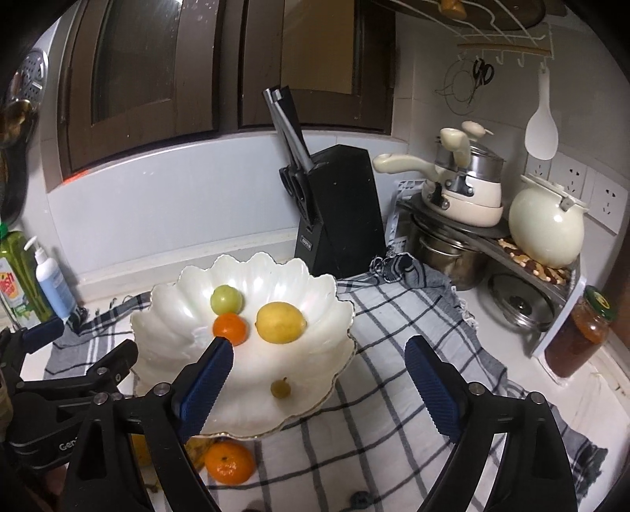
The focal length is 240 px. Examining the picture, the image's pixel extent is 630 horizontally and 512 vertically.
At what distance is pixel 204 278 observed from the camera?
1.158ft

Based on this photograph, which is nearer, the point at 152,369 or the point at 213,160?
the point at 152,369

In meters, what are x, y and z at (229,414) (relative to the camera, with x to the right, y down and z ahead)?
(-0.097, 0.156, 0.219)

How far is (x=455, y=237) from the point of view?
14.95 inches

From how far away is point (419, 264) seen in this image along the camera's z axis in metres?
0.428

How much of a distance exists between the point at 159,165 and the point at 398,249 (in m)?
0.508

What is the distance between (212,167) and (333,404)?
1.309 feet

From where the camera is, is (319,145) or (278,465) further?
(319,145)

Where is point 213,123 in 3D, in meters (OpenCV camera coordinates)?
(-0.180, -0.251, 0.331)

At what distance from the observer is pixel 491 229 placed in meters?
0.364

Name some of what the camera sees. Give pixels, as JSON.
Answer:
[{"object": "jar", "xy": [582, 335]}, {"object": "cream kettle", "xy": [545, 232]}]

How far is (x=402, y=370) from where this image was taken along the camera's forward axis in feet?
0.944

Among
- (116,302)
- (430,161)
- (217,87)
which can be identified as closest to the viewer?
(217,87)

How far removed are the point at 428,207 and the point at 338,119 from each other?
272 mm

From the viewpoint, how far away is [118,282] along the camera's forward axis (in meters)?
0.364

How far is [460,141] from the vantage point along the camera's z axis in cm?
22.4

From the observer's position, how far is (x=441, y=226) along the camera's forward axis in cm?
39.0

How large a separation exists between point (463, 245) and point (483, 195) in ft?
0.325
